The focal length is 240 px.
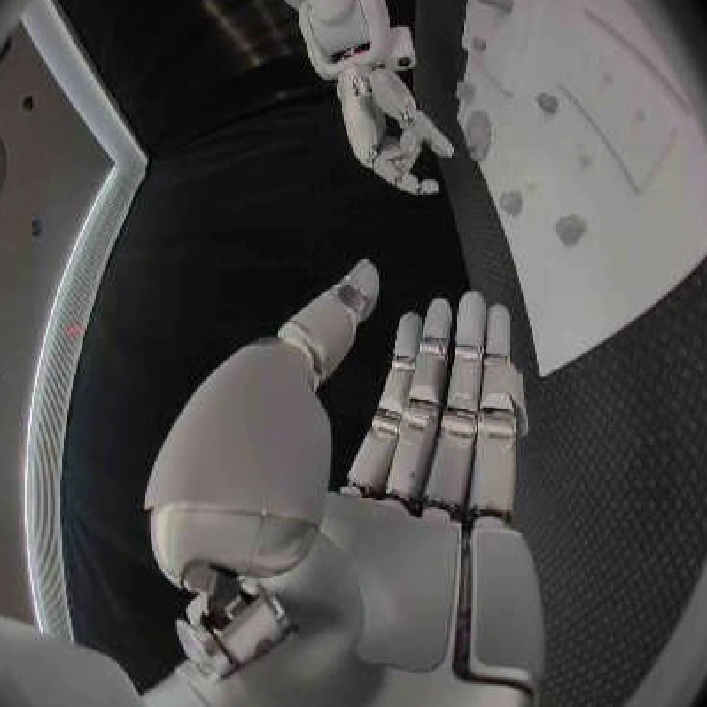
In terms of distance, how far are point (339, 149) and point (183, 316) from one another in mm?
924

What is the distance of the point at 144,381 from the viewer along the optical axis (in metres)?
0.671

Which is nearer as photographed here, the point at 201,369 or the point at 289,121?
the point at 201,369

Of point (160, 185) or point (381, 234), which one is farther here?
point (160, 185)

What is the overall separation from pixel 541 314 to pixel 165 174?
6.487 ft

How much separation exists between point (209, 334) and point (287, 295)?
29.2 cm

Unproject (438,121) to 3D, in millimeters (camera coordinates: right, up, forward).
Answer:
(198, 415, 430)

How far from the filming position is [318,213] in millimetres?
869

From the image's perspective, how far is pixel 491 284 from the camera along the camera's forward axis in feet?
1.049

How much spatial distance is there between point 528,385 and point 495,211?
193 mm

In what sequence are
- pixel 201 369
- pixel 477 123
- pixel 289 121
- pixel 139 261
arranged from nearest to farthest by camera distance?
pixel 477 123
pixel 201 369
pixel 139 261
pixel 289 121

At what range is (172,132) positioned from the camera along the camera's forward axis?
44.53 inches

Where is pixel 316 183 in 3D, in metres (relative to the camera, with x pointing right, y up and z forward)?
(-0.152, 0.587, 0.932)

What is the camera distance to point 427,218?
819 millimetres

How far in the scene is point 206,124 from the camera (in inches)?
47.14

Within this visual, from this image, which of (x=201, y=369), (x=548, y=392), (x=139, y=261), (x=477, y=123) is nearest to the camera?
(x=548, y=392)

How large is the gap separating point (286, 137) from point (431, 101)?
0.984 metres

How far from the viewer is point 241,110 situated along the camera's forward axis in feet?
3.959

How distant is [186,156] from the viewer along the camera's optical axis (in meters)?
1.186

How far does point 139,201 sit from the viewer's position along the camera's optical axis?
107.4cm

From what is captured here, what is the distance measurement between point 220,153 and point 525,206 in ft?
5.238

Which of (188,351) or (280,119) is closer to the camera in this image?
(188,351)

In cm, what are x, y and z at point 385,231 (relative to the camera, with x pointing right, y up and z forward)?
(11.7, 34.9, 81.8)
